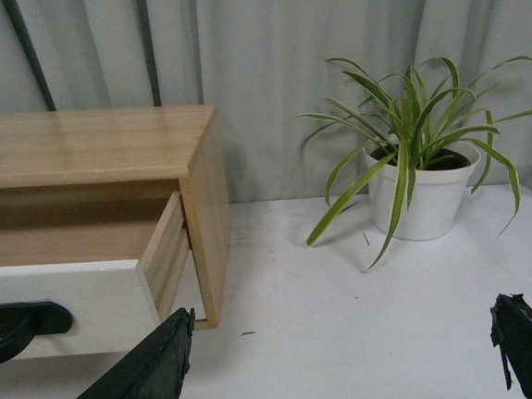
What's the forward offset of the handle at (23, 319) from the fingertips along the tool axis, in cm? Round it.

8 centimetres more.

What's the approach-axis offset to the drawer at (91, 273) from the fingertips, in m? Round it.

0.09 metres in the pointing direction.

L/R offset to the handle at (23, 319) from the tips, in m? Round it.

Maybe 0.17 metres to the left.

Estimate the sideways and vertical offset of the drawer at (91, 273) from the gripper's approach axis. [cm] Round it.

Shift 12 centimetres to the left and 6 centimetres down.

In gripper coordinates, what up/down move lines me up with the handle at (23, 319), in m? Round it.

In the gripper's own frame, the vertical correction needed to align with the handle at (23, 319) is 0.08 metres down.

